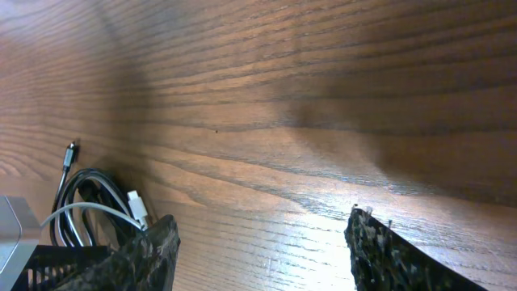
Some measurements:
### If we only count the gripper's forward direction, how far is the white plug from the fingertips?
9.9 centimetres.

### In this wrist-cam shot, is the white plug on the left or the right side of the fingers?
Left.

